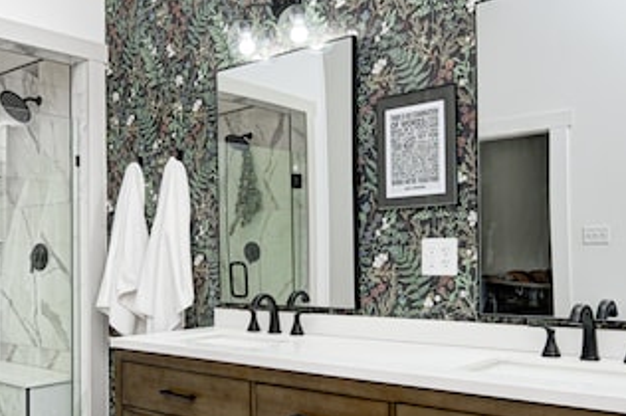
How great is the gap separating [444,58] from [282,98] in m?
0.71

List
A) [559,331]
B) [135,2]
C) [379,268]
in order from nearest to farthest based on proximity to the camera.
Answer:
[559,331], [379,268], [135,2]

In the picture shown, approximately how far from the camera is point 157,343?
2.51 meters

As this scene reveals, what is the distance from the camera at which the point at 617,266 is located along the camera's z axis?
2.17 meters

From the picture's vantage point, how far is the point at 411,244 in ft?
8.41

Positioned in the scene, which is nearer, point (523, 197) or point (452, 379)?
point (452, 379)

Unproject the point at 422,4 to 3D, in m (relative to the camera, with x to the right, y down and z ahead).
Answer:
(0.36, -0.68, 2.59)

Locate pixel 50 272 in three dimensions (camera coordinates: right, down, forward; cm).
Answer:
(-135, 33, 359)

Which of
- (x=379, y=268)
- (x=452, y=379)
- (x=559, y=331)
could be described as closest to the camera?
(x=452, y=379)

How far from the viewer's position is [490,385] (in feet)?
5.72

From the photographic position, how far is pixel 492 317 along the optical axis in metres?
2.37

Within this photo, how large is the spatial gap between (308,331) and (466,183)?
0.83 meters

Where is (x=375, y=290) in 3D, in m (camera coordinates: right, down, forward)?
(0.22, 0.30, 2.65)

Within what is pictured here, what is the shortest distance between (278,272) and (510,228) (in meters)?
0.97

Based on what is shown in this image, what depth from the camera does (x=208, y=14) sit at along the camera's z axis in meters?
3.26

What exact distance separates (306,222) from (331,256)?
19cm

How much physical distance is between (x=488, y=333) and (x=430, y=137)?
2.20 feet

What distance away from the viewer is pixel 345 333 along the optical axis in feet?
8.86

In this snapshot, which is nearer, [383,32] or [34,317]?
[383,32]

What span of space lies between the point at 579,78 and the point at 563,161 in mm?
241

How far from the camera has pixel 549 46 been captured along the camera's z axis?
2.32 metres

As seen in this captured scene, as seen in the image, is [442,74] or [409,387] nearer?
[409,387]

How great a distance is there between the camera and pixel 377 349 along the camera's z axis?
238cm
